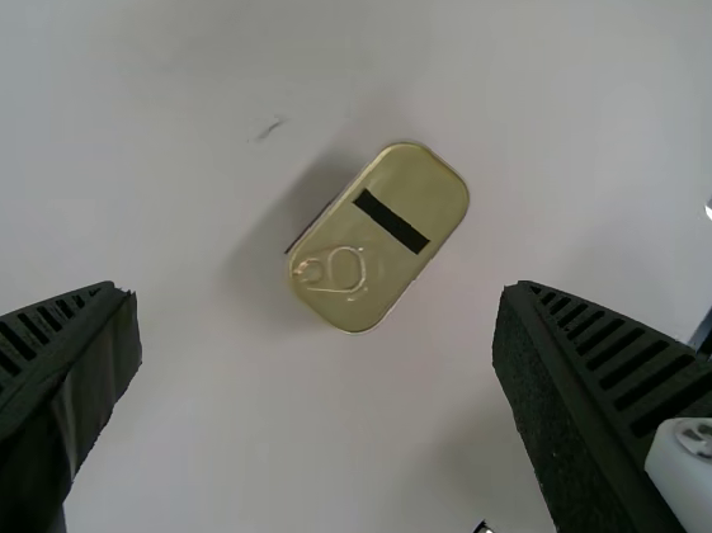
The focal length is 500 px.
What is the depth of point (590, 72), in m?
0.327
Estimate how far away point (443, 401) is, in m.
0.286
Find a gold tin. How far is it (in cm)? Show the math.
Pixel: (373, 240)
Opposite edges: (314, 310), (441, 158)
Apparent size = sqrt((441 - 314)^2 + (310 - 158)^2) = 198 px
Actual size ≈ 9.8 cm
Distance = focal length * actual size / apparent size = 500 * 9.8 / 198 = 24.7 cm
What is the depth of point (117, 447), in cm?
26.6
